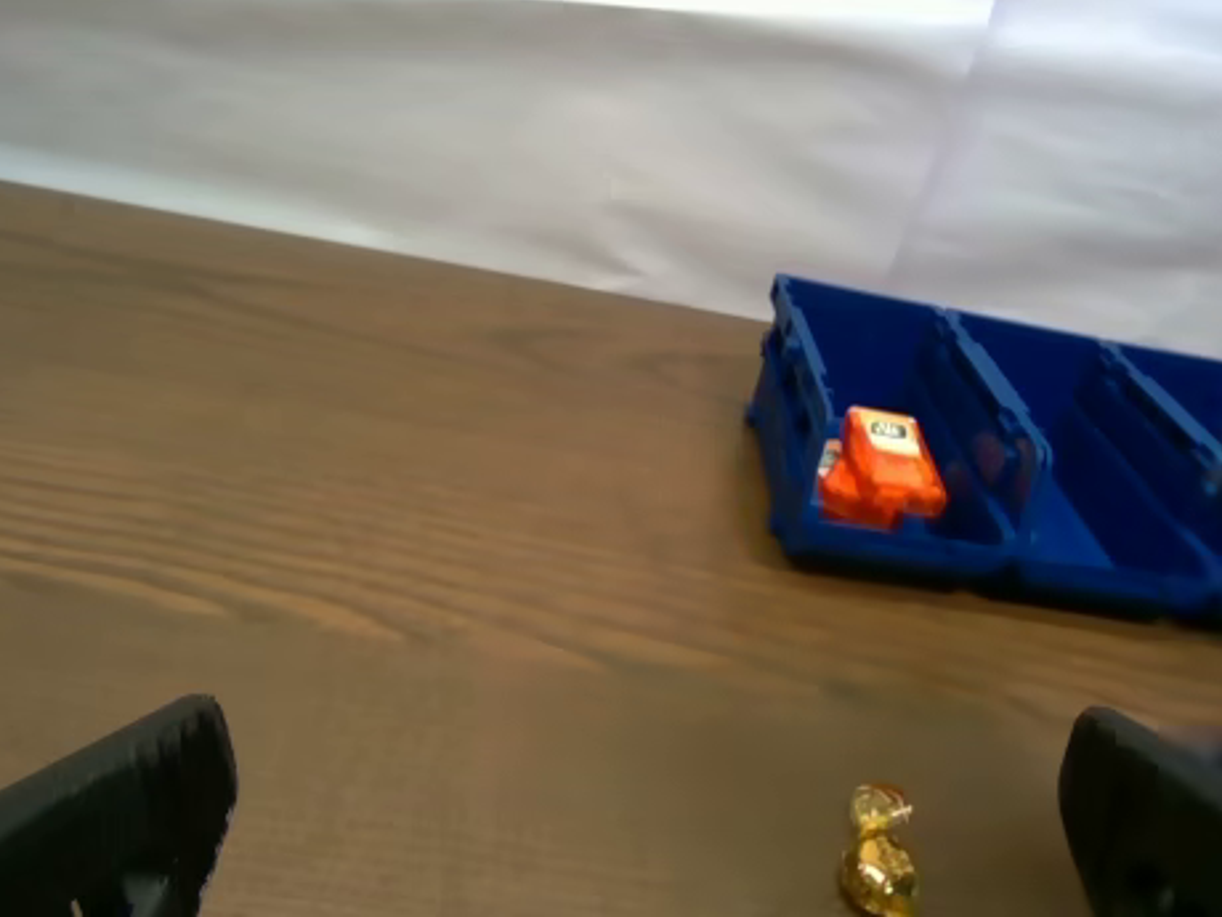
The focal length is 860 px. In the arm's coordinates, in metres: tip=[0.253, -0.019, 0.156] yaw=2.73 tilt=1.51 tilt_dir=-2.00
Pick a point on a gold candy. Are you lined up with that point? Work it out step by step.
Gold candy: pixel (875, 873)
Where the gripper would land, going straight down: below the picture
Gap right in the picture ≈ 0.100 m
Gap up in the picture ≈ 0.095 m
Picture right, in the arm's axes = (cos(yaw), sin(yaw)) = (cos(2.73), sin(2.73)) = (-0.916, 0.400)
Picture up, in the arm's axes = (-sin(yaw), cos(yaw)) = (-0.400, -0.916)
Move = gap right × picture right + gap up × picture up = 0.100 × (-0.916, 0.400) + 0.095 × (-0.400, -0.916) = (-0.130, -0.047) m
Goal = tip + move = (0.253, -0.019) + (-0.130, -0.047) = (0.123, -0.066) m
Distance to move = √((-0.130)² + (-0.047)²) = 0.138 m
Lined up (within 0.02 m)? 0.138 ≥ 0.02, so no
